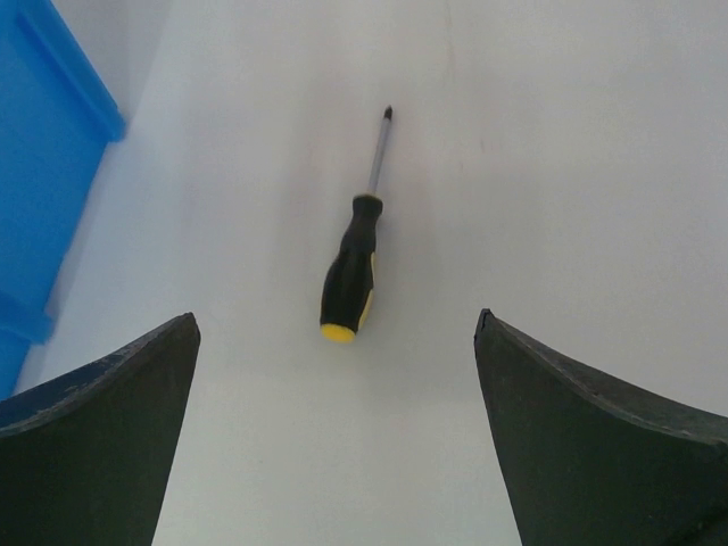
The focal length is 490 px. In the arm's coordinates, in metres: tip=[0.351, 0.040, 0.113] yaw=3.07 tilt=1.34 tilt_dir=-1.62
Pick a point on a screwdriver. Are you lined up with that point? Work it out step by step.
Screwdriver: pixel (347, 290)
Going straight down, the gripper lands at: (355, 397)
Gap right in the image ≈ -0.001 m
Gap up in the image ≈ 0.048 m
Image right, in the arm's axes = (cos(yaw), sin(yaw)) = (cos(3.07), sin(3.07)) = (-0.997, 0.072)
Image up, in the arm's axes = (-sin(yaw), cos(yaw)) = (-0.072, -0.997)
Move = gap right × image right + gap up × image up = -0.001 × (-0.997, 0.072) + 0.048 × (-0.072, -0.997) = (-0.002, -0.048) m
Target = tip + move = (0.351, 0.040) + (-0.002, -0.048) = (0.349, -0.008) m
Length of the move = √((-0.002)² + (-0.048)²) = 0.048 m
Lined up (within 0.02 m)? 0.048 ≥ 0.02, so no
